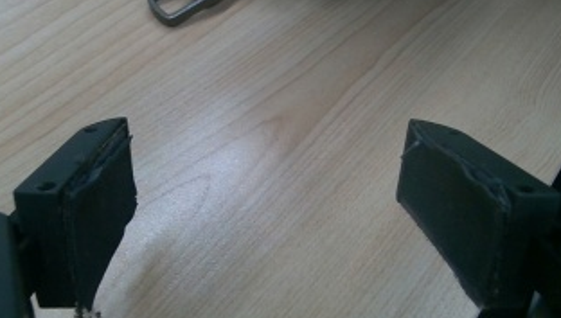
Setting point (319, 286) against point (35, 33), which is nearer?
point (319, 286)

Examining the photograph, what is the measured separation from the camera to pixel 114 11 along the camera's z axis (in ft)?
0.567

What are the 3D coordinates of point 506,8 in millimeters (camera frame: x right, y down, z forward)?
(127, -86, 230)

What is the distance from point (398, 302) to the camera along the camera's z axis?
14.0 centimetres

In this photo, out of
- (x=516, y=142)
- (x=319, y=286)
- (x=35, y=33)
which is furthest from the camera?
(x=516, y=142)

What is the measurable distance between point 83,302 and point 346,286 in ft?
0.298

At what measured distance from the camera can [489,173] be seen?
7.9cm

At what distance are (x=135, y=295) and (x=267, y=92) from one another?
0.096 metres

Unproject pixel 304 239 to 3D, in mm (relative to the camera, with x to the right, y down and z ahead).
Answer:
(8, 29, 143)

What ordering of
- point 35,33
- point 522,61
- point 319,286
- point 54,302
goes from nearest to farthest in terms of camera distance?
1. point 54,302
2. point 319,286
3. point 35,33
4. point 522,61

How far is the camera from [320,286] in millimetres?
136

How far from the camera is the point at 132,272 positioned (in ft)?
0.409

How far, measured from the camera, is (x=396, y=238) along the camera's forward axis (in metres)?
0.151

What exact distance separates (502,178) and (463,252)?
0.018 metres

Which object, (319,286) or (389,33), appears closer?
(319,286)

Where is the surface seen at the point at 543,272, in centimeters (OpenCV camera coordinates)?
(4.6, 2.0, 7.4)

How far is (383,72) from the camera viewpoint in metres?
0.188

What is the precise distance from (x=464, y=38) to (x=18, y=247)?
0.218 m

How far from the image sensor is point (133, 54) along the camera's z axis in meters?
0.164

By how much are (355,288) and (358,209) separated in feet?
0.097

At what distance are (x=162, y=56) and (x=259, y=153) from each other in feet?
0.204

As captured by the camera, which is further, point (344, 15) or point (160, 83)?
point (344, 15)

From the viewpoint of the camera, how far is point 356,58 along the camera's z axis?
189mm
